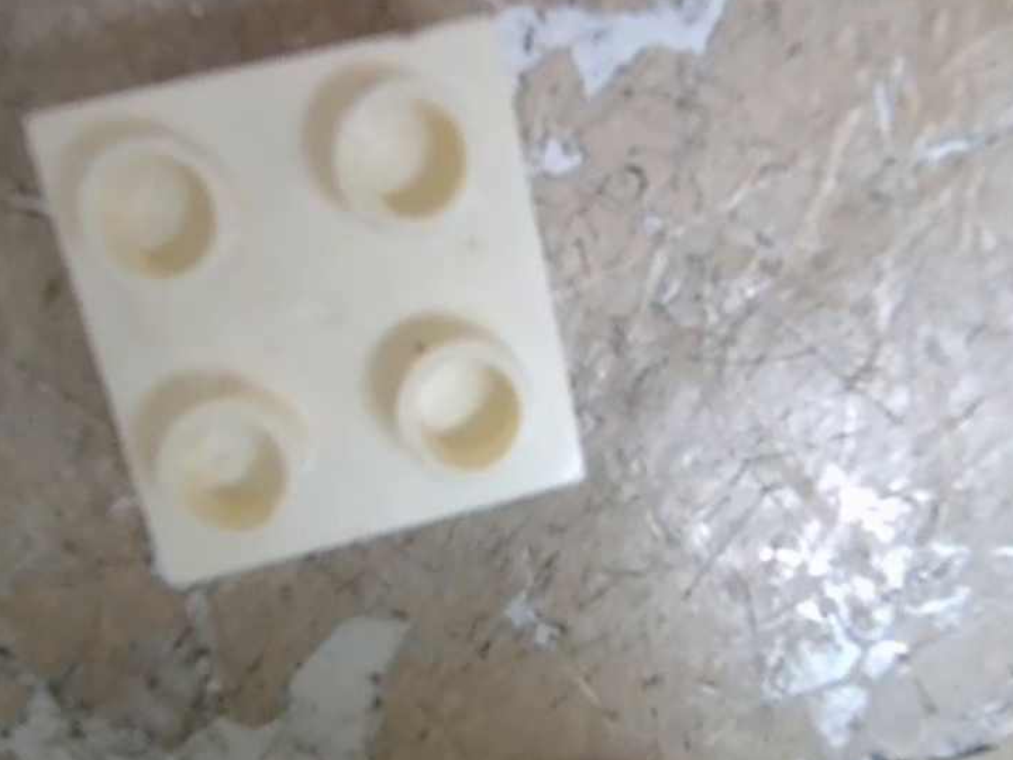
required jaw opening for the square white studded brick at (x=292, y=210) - 3 cm.
